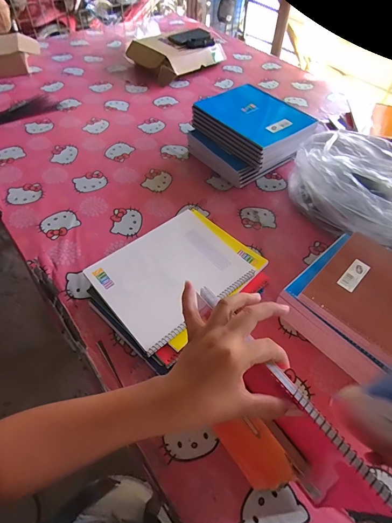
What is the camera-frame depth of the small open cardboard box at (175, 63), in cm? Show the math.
Opposite edges: (129, 60), (220, 44)
Real span parallel to the image plane ≈ 35.5 cm
Span in the image = sqrt((220 - 129)^2 + (60 - 44)^2) = 92 px
Focal length ≈ 310 px
Depth = focal length * real span / span in the image = 310 * 35.5 / 92 = 119.6 cm
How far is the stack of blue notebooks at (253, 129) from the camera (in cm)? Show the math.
Opposite edges: (201, 98), (286, 162)
Real span parallel to the image plane ≈ 28.0 cm
Span in the image = sqrt((286 - 201)^2 + (162 - 98)^2) = 106 px
Depth = focal length * real span / span in the image = 310 * 28.0 / 106 = 81.9 cm
